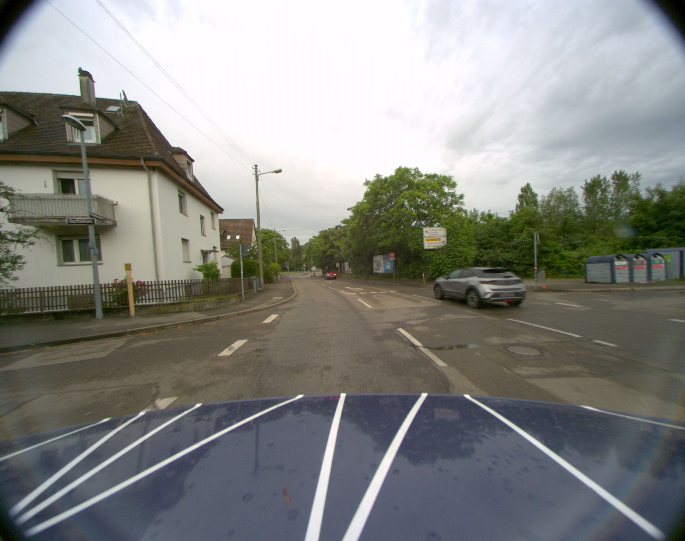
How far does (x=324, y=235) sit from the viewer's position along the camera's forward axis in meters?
58.6

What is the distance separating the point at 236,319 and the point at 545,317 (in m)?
10.2

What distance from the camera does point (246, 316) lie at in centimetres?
915

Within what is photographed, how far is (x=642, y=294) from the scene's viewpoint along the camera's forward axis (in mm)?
10798

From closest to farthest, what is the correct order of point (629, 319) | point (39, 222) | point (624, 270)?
point (629, 319) < point (39, 222) < point (624, 270)

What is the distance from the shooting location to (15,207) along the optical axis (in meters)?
9.59

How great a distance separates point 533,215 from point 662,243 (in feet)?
27.5

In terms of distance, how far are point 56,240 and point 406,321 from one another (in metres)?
15.5

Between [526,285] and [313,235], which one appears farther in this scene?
[313,235]

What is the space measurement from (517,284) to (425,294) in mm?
6842

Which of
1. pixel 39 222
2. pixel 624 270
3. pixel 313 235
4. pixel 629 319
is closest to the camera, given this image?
pixel 629 319

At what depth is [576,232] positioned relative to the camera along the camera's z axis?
867 inches

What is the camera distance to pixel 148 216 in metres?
11.5

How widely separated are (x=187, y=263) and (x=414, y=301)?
43.7 ft

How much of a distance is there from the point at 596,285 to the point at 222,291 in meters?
20.0

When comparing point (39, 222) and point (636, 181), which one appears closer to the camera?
point (39, 222)

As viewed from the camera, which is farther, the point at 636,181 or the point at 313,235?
the point at 313,235

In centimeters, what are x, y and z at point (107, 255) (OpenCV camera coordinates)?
(-1086, -80, 1104)

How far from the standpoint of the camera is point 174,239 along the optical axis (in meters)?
13.0

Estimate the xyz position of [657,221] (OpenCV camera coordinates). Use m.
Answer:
(22.94, -3.77, 17.59)

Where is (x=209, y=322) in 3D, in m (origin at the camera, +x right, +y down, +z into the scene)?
(-4.55, 1.67, 8.15)

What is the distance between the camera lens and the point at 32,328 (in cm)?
733

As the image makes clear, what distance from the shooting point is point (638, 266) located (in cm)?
1360
